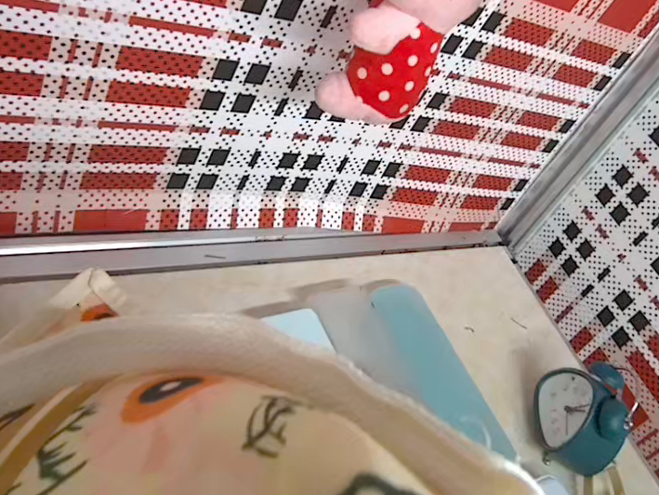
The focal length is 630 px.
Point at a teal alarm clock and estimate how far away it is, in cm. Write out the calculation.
Position in the image: (580, 404)
Opposite edges: (538, 430), (633, 412)
Apparent size = √((633 − 538)² + (430 − 412)²) = 97 px
True size ≈ 9.5 cm
Distance = focal length × true size / apparent size = 630 × 9.5 / 97 = 61.7 cm
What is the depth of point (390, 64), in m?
0.452
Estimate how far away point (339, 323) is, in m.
0.601
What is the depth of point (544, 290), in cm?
90.1
